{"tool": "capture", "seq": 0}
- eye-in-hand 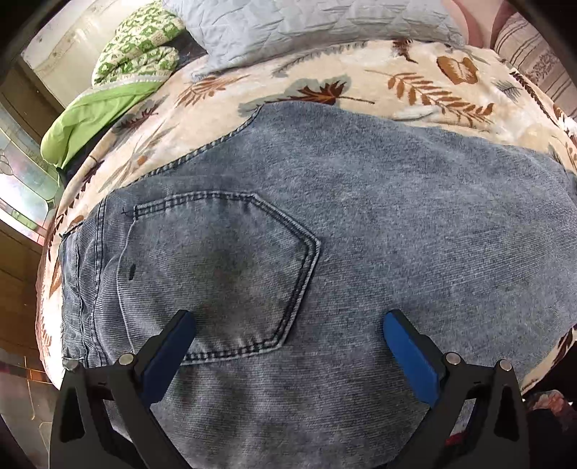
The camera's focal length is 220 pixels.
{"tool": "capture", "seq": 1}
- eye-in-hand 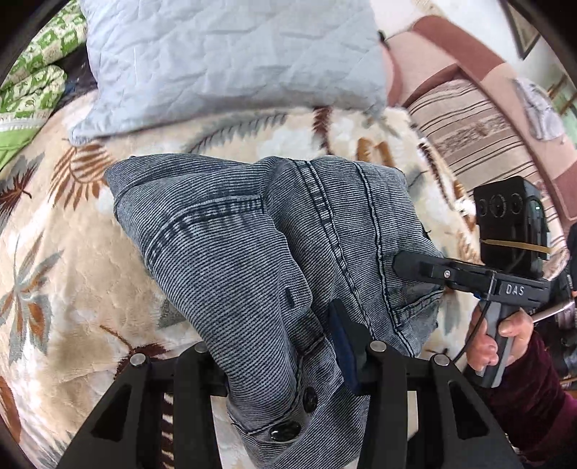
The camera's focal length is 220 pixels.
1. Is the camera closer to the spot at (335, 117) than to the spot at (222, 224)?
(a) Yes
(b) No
b
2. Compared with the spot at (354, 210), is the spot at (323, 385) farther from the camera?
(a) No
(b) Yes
a
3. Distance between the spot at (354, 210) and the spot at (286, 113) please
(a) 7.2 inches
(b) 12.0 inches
b
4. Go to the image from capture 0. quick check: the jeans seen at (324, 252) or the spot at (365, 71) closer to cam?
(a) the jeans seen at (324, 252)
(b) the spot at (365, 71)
a
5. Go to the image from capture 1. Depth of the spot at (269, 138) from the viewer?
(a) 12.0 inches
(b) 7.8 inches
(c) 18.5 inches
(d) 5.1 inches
a
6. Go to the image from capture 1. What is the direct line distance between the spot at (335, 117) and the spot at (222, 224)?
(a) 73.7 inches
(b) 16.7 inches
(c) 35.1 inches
b
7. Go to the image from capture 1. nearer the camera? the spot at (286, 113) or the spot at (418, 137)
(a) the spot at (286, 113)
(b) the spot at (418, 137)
a
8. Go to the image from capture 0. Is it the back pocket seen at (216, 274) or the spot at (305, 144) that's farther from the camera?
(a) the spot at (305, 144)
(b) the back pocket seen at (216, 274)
a
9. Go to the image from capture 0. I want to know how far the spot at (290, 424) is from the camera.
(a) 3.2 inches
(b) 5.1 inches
a
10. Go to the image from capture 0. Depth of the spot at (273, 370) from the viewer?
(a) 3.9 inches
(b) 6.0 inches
a
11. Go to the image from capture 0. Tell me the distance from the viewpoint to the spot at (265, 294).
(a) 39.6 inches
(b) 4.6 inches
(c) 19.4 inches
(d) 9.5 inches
b
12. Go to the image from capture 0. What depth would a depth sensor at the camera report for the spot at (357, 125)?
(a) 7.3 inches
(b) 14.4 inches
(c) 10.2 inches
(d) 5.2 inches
d
